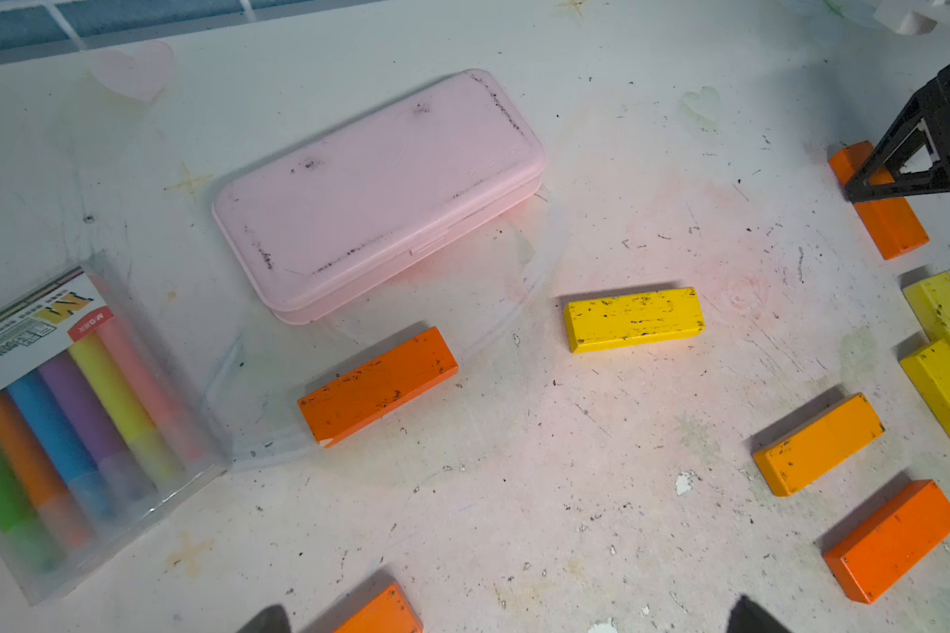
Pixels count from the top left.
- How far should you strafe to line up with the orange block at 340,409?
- Left 3.8 in
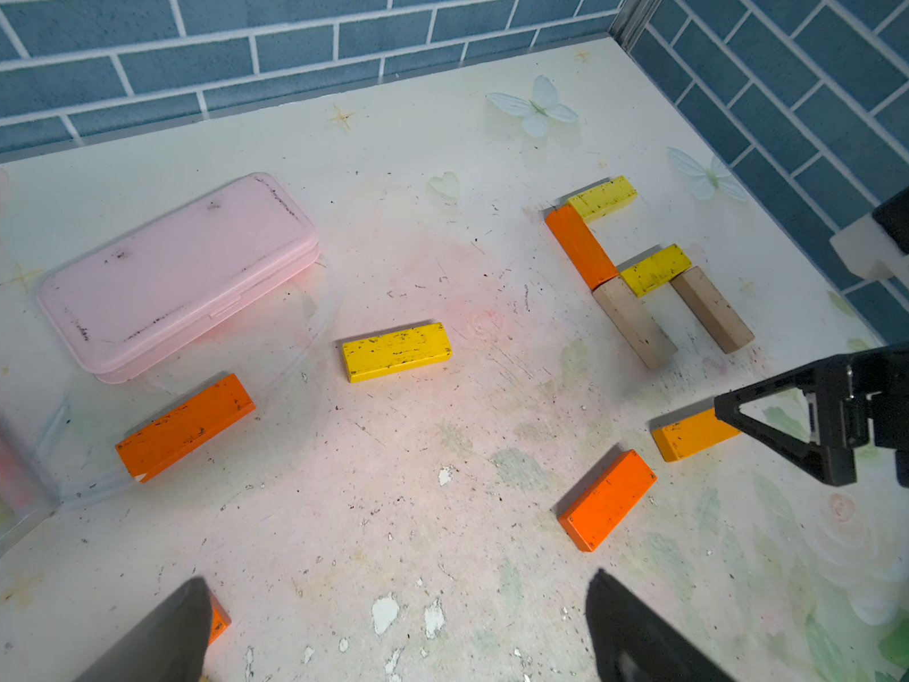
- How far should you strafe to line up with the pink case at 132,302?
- Left 7.6 in
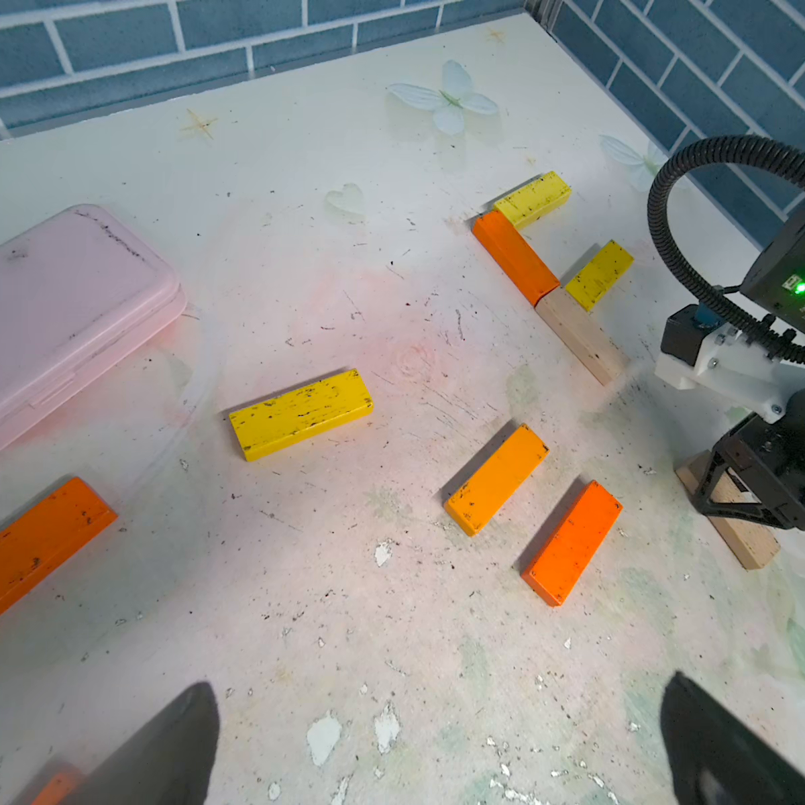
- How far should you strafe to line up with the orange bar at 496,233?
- Right 1.9 in
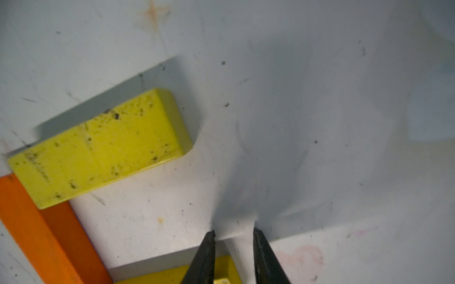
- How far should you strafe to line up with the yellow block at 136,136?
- Left 1.7 in
